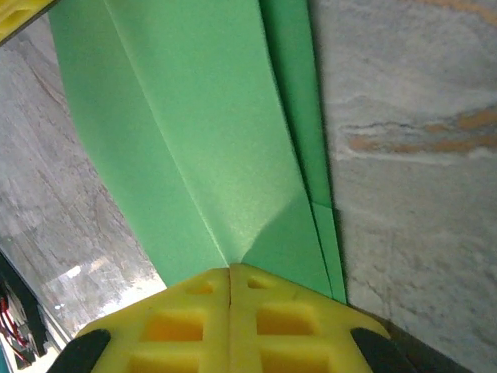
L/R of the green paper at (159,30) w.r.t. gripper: left
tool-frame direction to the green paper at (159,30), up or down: up
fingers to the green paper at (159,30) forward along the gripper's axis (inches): 0.5
